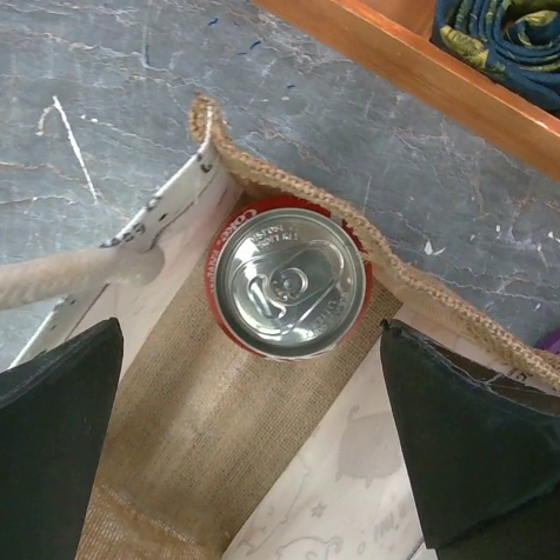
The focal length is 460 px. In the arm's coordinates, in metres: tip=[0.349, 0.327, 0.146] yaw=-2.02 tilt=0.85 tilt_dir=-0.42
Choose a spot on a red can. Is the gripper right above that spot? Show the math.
Red can: at (290, 282)
Going straight down, the gripper lands at: (251, 329)
Gap right in the picture ≈ 0.013 m
Gap up in the picture ≈ 0.017 m
Picture right, in the arm's axes = (cos(yaw), sin(yaw)) = (cos(-2.02), sin(-2.02)) = (-0.434, -0.901)
Picture up, in the arm's axes = (-sin(yaw), cos(yaw)) = (0.901, -0.434)
Move = gap right × picture right + gap up × picture up = 0.013 × (-0.434, -0.901) + 0.017 × (0.901, -0.434) = (0.010, -0.019) m
Goal = tip + move = (0.349, 0.327) + (0.010, -0.019) = (0.359, 0.308) m
Distance to move = √(0.010² + (-0.019)²) = 0.021 m
Lined up (within 0.02 m)? 0.021 ≥ 0.02, so no
